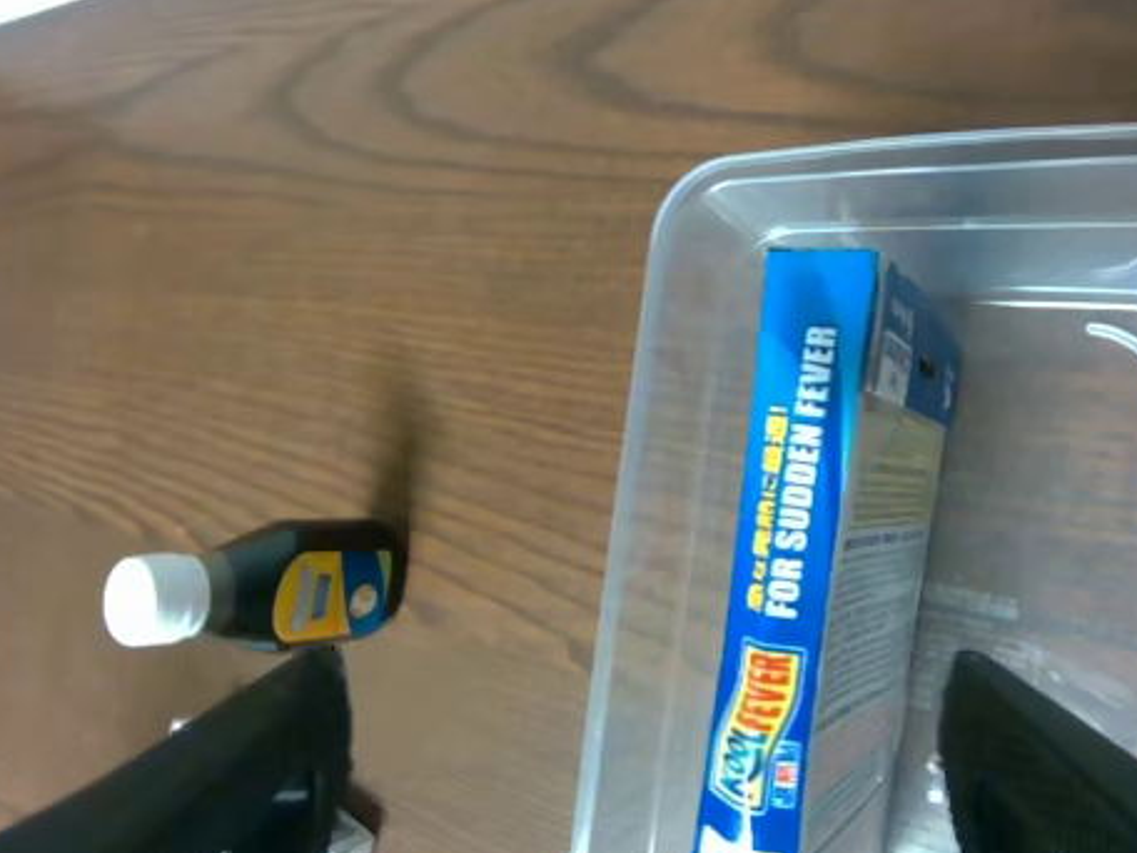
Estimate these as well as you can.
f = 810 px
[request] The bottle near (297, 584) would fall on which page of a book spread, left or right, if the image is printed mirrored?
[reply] Right
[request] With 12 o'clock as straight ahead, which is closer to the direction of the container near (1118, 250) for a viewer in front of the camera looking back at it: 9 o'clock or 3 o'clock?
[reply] 9 o'clock
